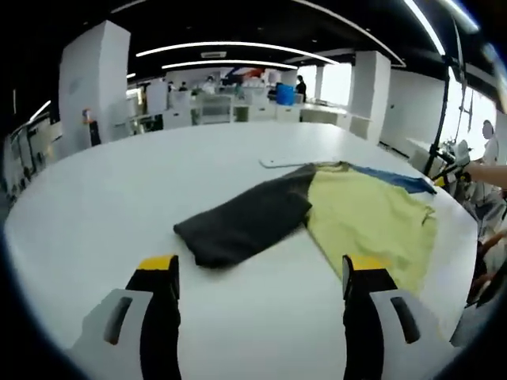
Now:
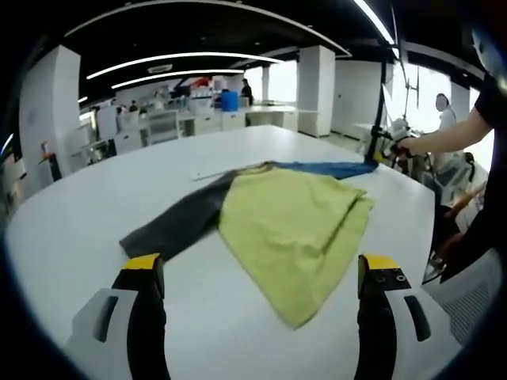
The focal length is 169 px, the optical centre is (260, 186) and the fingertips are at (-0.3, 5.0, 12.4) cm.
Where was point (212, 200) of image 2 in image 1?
[295, 192]
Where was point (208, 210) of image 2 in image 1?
[292, 202]
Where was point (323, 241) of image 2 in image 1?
[409, 254]
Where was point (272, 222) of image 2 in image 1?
[360, 225]
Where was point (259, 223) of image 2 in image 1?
[348, 225]
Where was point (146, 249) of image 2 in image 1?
[217, 241]
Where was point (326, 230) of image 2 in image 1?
[411, 243]
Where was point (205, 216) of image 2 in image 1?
[292, 209]
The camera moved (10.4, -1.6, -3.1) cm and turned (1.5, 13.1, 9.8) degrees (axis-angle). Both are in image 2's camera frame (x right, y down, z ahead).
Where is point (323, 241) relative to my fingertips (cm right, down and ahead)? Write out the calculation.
In image 1: (409, 254)
Lens distortion: too large to triangulate
Depth: about 25.3 cm
Right of the camera: about 10.4 cm
Down from the camera: about 9.1 cm
Offset = (right, down, depth) - fingertips = (10.4, 9.1, 25.3) - (-0.3, 5.0, 12.4) = (10.7, 4.1, 12.9) cm
Is that point where the fingertips would close? no
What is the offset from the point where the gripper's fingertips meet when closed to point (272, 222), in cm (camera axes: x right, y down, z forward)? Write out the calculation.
In image 1: (360, 225)
Lens distortion: too large to triangulate
Depth: about 31.8 cm
Right of the camera = (x - centre x) * depth / focal length = (272 - 260) * 31.8 / 169 = 2.3 cm
Down from the camera = (y - centre y) * depth / focal length = (222 - 186) * 31.8 / 169 = 6.8 cm
Offset = (right, down, depth) - fingertips = (2.3, 6.8, 31.8) - (-0.3, 5.0, 12.4) = (2.6, 1.8, 19.4) cm
Is that point where the fingertips would close? no
